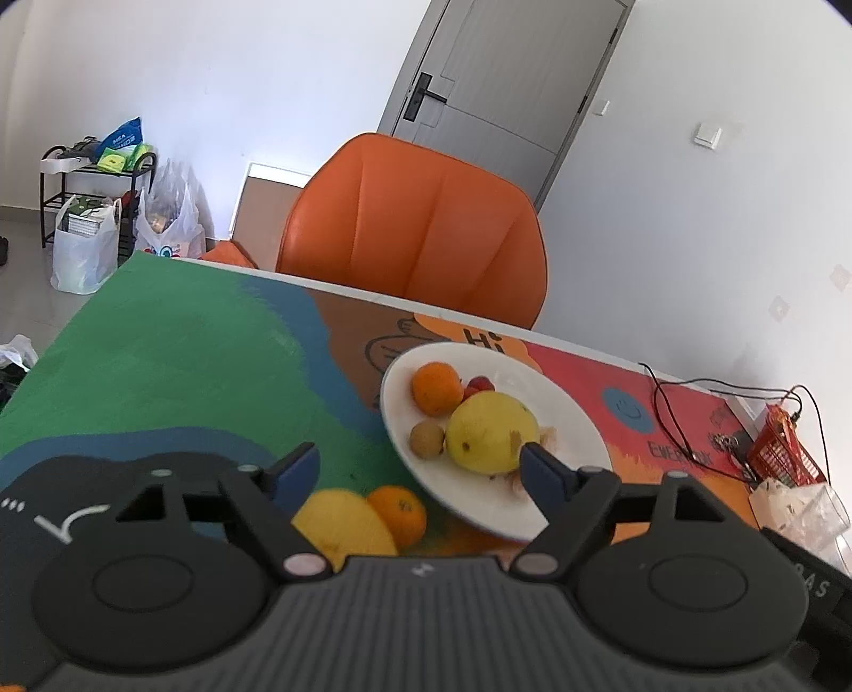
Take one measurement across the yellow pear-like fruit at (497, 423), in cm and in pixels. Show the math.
Real span ≈ 6.0 cm
Edges: (464, 467), (516, 399)
Apparent span = √((516 − 464)² + (467 − 399)²) = 86 px
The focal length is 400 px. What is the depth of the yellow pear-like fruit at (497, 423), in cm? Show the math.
Depth = focal length × real span / apparent span = 400 × 6.0 / 86 = 27.9 cm
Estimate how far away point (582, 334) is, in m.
1.403
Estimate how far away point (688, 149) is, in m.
0.968
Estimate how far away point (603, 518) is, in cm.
7.5
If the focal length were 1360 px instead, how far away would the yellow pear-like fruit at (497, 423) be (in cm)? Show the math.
Depth = focal length × real span / apparent span = 1360 × 6.0 / 86 = 94.9 cm
